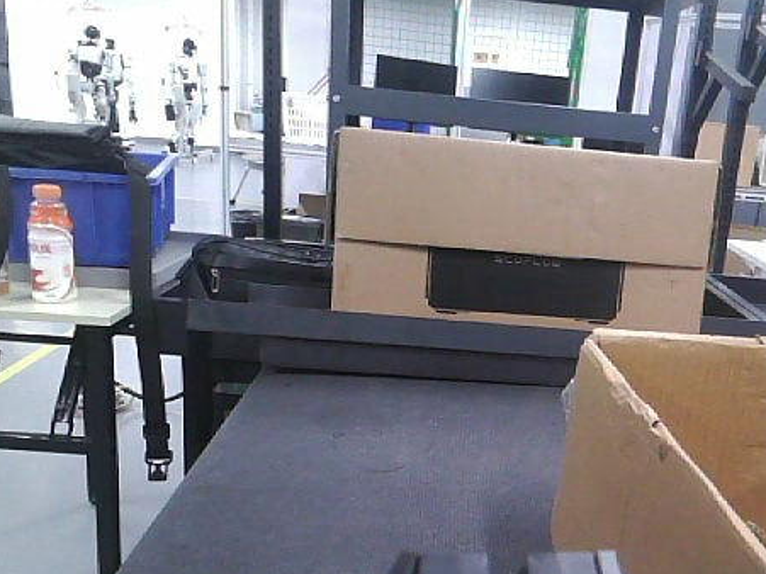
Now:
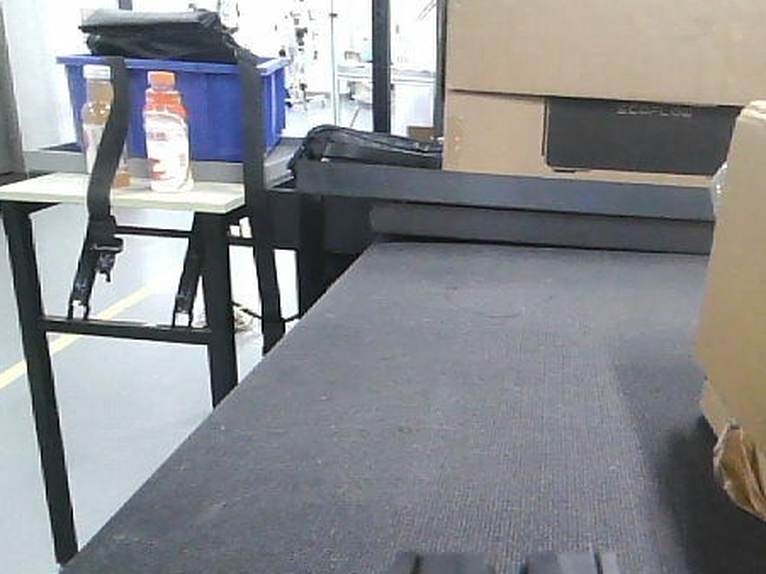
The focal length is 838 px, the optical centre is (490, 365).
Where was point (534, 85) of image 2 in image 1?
[417, 237]
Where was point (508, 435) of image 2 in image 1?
out of view
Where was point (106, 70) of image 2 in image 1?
out of view
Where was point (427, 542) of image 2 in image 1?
out of view
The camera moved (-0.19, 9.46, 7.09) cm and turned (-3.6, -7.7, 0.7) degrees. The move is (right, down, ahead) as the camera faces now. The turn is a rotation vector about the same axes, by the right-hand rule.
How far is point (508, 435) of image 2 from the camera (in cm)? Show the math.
In image 1: out of view, so can't triangulate
Depth ≈ 52.0 cm
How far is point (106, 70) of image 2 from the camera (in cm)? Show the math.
In image 1: out of view, so can't triangulate
Depth ≈ 134.1 cm
